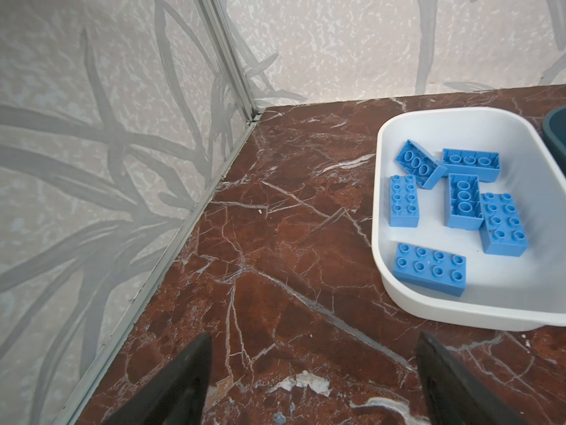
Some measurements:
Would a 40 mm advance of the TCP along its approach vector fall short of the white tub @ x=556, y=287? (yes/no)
Yes.
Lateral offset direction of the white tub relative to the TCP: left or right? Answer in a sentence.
Aligning the TCP with the white tub requires a shift to the right.
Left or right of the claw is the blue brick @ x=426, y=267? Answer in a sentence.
With respect to the fingers, the blue brick @ x=426, y=267 is located on the right.
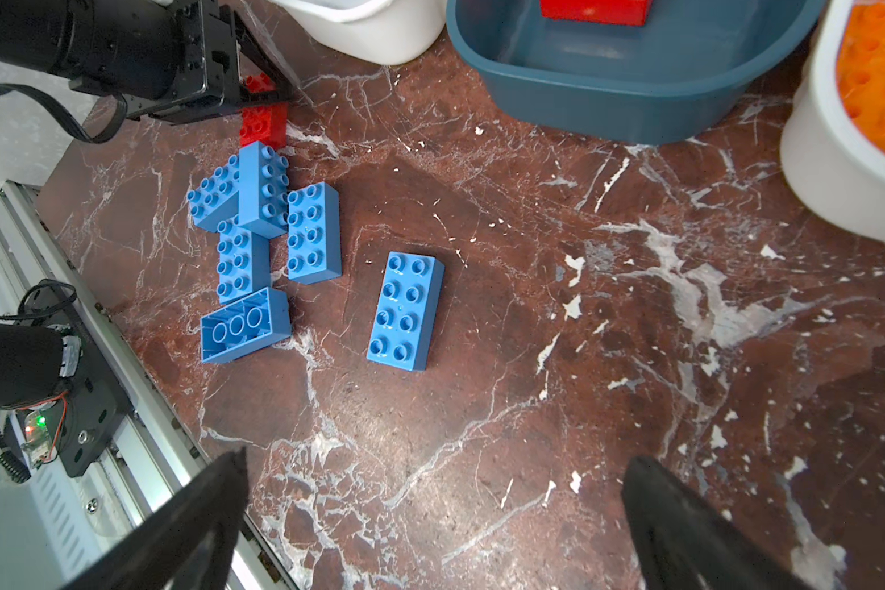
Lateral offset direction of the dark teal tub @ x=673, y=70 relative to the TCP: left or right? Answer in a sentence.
Aligning the TCP with the dark teal tub requires a shift to the right.
